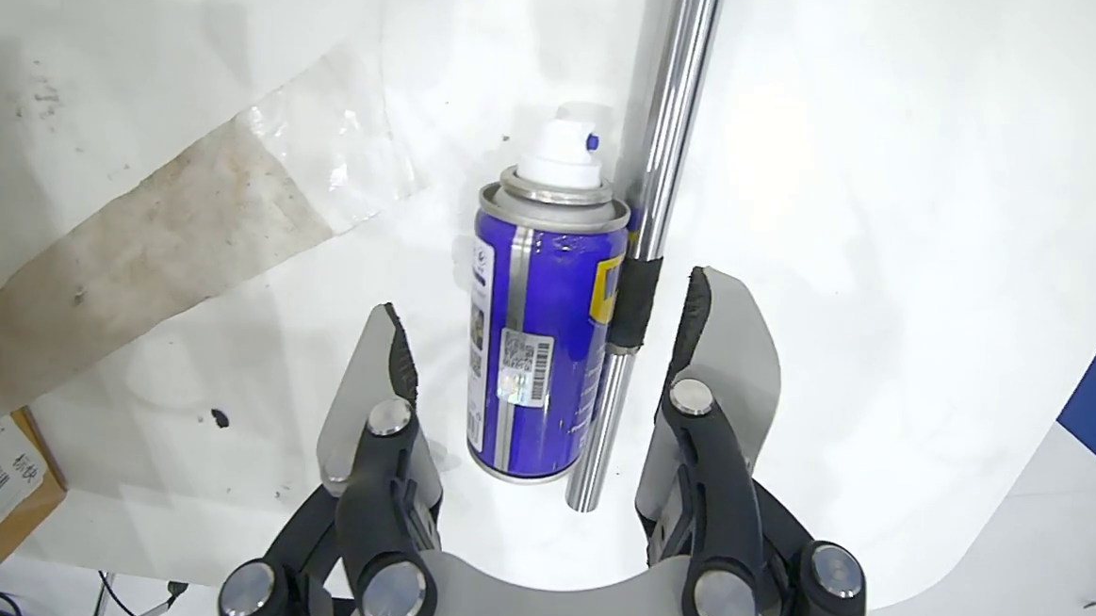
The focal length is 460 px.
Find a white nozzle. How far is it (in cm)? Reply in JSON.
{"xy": [560, 158], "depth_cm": 12.2}
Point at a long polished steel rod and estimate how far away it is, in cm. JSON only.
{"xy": [675, 119], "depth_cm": 12.9}
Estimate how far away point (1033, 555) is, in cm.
124.3
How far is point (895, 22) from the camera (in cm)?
12.5
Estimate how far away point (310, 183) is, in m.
0.155
